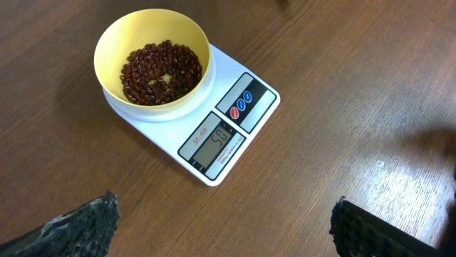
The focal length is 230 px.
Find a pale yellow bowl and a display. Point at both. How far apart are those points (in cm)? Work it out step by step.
Pale yellow bowl: at (149, 26), depth ≈ 28.0 cm
Display: at (217, 140), depth ≈ 28.5 cm
Difference in the image plane ≈ 16.2 cm
Depth difference = 28.5 - 28.0 = 0.5 cm
Total distance = √(difference in the image plane² + depth difference²) = √(16.2² + 0.5²) = 16.2 cm
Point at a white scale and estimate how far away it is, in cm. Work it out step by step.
Location: (204, 133)
Edges: (156, 144), (227, 55)
Span in the image = √((227 - 156)² + (144 - 55)²) = 114 px
Real span ≈ 15.2 cm
Depth = focal length · real span / span in the image = 230 · 15.2 / 114 = 30.7 cm
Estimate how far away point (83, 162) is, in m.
0.284
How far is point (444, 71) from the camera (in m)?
0.363
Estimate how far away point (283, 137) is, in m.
0.310
